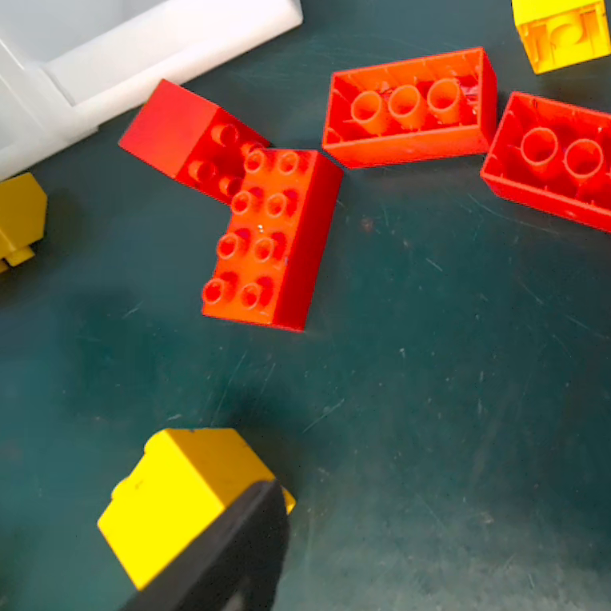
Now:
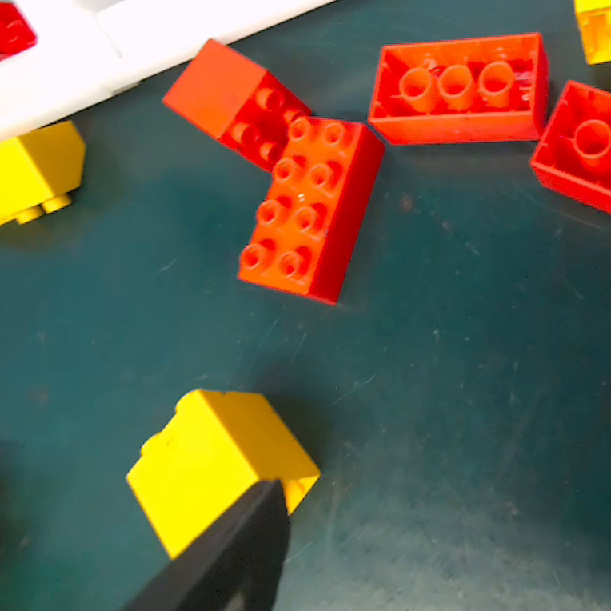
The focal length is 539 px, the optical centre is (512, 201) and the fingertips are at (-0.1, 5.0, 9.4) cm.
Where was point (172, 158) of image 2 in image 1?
[133, 201]
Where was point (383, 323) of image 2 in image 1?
[350, 346]
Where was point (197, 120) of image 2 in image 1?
[153, 161]
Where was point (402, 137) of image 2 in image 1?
[357, 160]
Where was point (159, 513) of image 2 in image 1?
[131, 557]
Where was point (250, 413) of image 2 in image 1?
[220, 447]
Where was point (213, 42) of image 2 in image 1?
[165, 83]
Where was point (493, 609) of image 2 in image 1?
out of view
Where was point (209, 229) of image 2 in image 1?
[172, 268]
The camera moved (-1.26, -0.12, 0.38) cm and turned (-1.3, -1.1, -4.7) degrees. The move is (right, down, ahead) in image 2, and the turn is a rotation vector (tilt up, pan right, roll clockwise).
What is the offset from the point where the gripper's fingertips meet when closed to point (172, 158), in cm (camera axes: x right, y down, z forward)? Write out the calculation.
Same point in image 1: (133, 201)
Lens distortion: small
Corrected for the turn = (133, 201) rotated by (1.3, 1.1, 4.7) degrees = (150, 159)
Parallax in x = 150 − 172 = -22 px
Pixels from centre = 150 − 512 = -362 px
Depth = (focal length × move right − pixels from centre × move ahead) ÷ parallax = (539 × (-1.26) − (-362) × 0.38) ÷ (-22) = (-679.14 − (-137.56)) ÷ (-22) = -541.58 ÷ (-22) = 24.6 cm
Right of the camera ≈ -15.5 cm
Down from the camera ≈ -1.8 cm
From the fingertips = (right, down, depth) − fingertips = (-15.5, -1.8, 24.6) − (-0.1, 5.0, 9.4) = (-15.4, -6.8, 15.2) cm
Between the fingers? no
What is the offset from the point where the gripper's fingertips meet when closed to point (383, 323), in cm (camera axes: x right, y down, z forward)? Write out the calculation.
Same point in image 1: (350, 346)
Lens distortion: small
Corrected for the turn = (350, 346) rotated by (1.3, 1.1, 4.7) degrees = (351, 319)
Parallax in x = 351 − 383 = -32 px
Pixels from centre = 351 − 512 = -161 px
Depth = (focal length × move right − pixels from centre × move ahead) ÷ parallax = (539 × (-1.26) − (-161) × 0.38) ÷ (-32) = (-679.14 − (-61.18)) ÷ (-32) = -617.96 ÷ (-32) = 19.3 cm
Right of the camera ≈ -4.6 cm
Down from the camera ≈ 4.1 cm
From the fingertips = (right, down, depth) − fingertips = (-4.6, 4.1, 19.3) − (-0.1, 5.0, 9.4) = (-4.5, -0.9, 9.9) cm
Between the fingers? no
